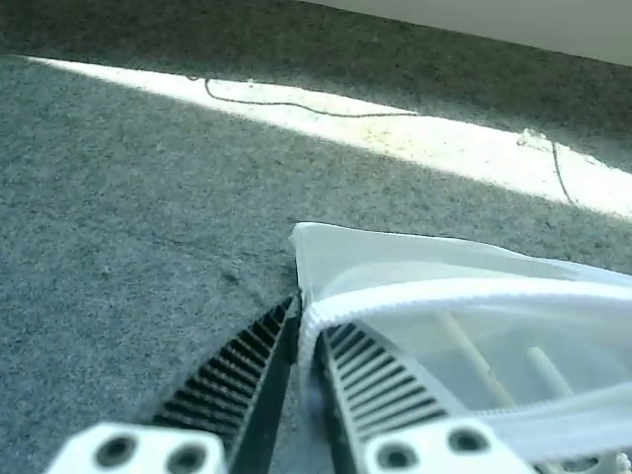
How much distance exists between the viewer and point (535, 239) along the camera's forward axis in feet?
1.114

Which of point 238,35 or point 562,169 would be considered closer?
point 562,169

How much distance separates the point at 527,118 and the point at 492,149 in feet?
0.175

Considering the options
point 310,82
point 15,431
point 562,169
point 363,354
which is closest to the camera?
point 363,354

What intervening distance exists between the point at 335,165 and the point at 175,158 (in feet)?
0.429

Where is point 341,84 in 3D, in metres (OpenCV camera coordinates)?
(0.023, -0.140, 0.410)

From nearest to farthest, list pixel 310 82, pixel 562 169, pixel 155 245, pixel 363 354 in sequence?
1. pixel 363 354
2. pixel 155 245
3. pixel 562 169
4. pixel 310 82

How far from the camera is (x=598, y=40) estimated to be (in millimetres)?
423

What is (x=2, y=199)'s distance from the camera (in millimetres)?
340

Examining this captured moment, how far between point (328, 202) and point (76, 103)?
9.40 inches

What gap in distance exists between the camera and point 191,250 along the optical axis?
0.325 meters

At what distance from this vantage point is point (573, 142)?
38.6 centimetres

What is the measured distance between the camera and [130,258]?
321 mm

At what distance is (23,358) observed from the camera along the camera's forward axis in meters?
0.285

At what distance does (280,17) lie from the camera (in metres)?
0.452

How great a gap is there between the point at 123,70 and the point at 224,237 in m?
0.203

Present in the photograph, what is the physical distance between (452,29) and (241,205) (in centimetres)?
28.9

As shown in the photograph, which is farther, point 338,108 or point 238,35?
point 238,35

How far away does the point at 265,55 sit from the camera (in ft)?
1.394

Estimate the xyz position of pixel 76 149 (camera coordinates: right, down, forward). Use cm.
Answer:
(-19.5, -7.1, 36.5)

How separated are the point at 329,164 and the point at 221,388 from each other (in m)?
0.289

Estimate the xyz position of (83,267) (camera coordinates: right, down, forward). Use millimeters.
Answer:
(-164, 21, 317)

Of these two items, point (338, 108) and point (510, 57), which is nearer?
point (338, 108)
